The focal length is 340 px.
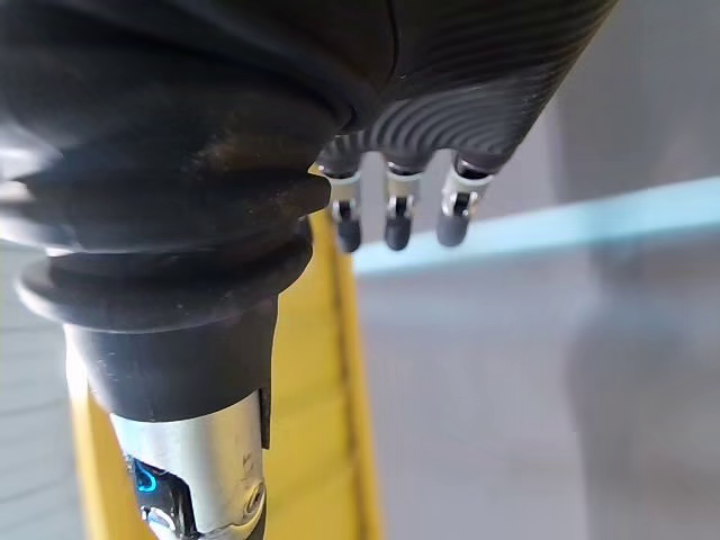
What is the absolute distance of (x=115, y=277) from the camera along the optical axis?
59 millimetres

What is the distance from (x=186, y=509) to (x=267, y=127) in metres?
0.097

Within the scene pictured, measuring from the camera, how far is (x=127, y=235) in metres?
0.050

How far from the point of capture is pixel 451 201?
0.527ft

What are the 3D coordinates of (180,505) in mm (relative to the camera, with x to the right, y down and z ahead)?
(-45, 58, 89)

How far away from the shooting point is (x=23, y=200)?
4.8 centimetres

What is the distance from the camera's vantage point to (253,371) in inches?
3.30

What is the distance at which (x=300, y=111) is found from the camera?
0.057 m

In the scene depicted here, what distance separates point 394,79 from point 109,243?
58mm

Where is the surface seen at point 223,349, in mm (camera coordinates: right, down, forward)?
(-28, 14, 75)

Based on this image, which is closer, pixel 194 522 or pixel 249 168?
pixel 249 168

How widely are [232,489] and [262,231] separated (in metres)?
0.076

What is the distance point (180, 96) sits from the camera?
0.044 metres

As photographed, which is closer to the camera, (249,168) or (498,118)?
(249,168)

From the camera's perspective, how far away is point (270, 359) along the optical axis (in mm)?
90

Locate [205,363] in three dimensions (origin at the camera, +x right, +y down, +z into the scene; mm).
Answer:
(-32, 17, 75)

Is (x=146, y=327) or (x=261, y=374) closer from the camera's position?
(x=146, y=327)

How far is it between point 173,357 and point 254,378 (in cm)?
2.1

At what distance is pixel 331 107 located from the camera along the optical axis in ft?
0.206

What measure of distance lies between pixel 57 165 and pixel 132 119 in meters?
0.014

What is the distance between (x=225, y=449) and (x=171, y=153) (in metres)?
0.075
